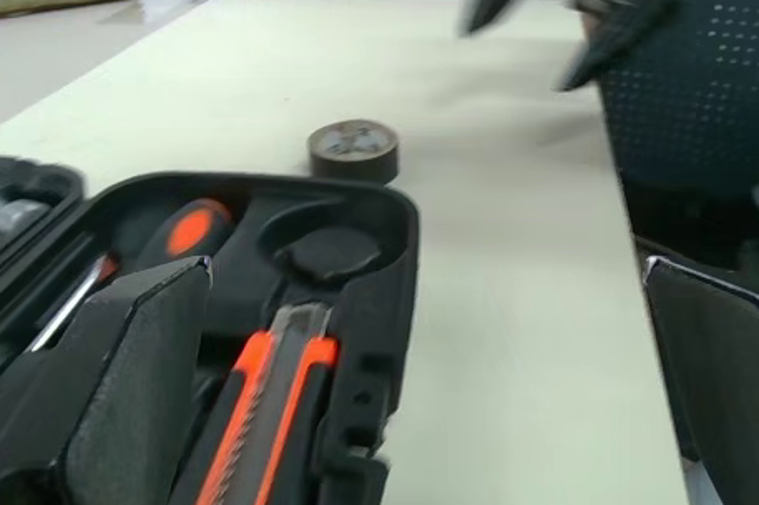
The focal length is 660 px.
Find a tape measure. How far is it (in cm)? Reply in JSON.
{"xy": [352, 148], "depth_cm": 33.8}
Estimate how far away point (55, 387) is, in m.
0.065
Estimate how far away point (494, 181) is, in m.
0.322
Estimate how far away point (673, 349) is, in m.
0.094
